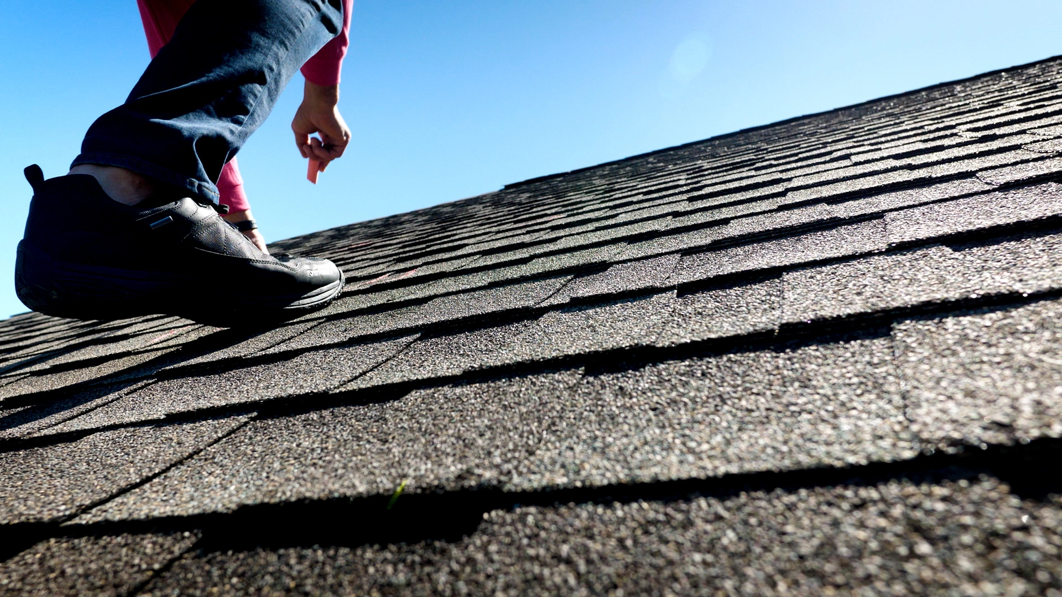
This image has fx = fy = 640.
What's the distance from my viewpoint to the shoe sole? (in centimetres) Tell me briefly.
The shoe sole sits 56.7 centimetres from the camera.

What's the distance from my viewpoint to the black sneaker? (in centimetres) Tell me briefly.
The black sneaker sits 56.3 centimetres from the camera.

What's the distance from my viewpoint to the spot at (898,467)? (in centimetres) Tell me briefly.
The spot at (898,467) sits 24.4 centimetres from the camera.

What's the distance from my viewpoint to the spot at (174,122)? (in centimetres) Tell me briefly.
The spot at (174,122) sits 55.7 centimetres from the camera.

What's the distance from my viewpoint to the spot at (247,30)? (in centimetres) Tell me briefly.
The spot at (247,30) sits 58.3 centimetres from the camera.

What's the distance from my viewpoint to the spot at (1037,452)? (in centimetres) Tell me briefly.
The spot at (1037,452) sits 23.7 centimetres from the camera.

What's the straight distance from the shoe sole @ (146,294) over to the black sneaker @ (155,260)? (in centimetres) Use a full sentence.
The actual distance between the shoe sole @ (146,294) and the black sneaker @ (155,260) is close to 3.2 centimetres.

